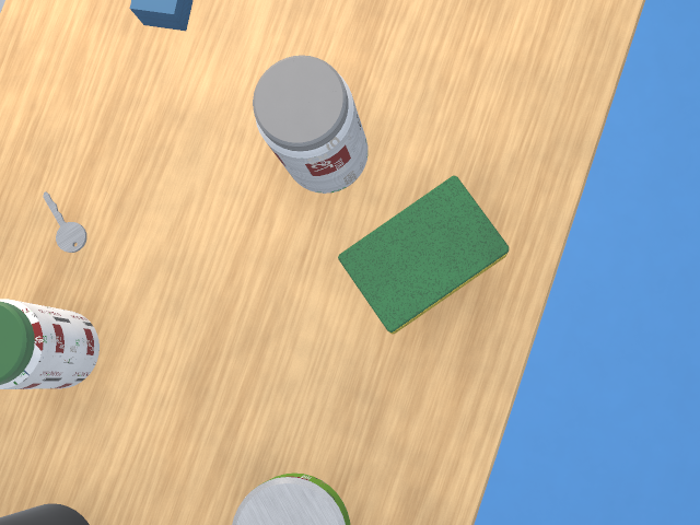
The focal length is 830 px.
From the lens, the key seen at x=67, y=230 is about 679 millimeters away.
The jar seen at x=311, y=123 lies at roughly 534 millimeters from the camera.
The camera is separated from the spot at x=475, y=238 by 614 millimeters.
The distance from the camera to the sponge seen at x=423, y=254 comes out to 617 millimeters.
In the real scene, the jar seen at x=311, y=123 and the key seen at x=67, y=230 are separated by 260 millimeters, point to point.
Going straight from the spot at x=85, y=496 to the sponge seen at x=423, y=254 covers 325 millimeters.
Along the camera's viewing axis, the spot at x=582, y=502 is 1449 millimeters out.
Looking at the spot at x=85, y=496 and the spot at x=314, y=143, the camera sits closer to the spot at x=314, y=143.
